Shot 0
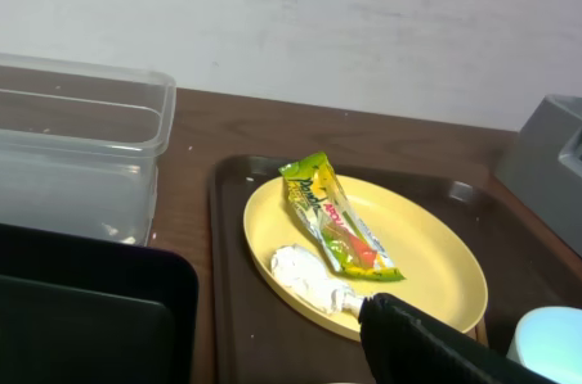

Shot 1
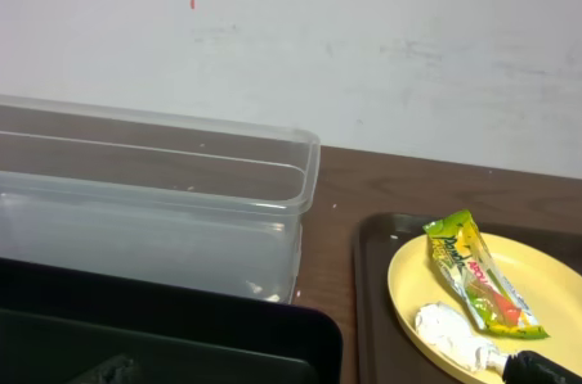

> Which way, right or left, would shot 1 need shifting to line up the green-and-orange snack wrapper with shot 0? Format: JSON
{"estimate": "left"}
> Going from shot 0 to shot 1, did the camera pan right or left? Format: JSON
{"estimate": "left"}
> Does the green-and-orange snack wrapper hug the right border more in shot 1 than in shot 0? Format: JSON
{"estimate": "yes"}
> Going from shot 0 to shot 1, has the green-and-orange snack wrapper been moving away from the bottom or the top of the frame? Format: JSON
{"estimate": "the top"}
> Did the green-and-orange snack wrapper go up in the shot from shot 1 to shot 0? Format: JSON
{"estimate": "yes"}
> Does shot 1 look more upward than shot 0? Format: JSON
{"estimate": "yes"}
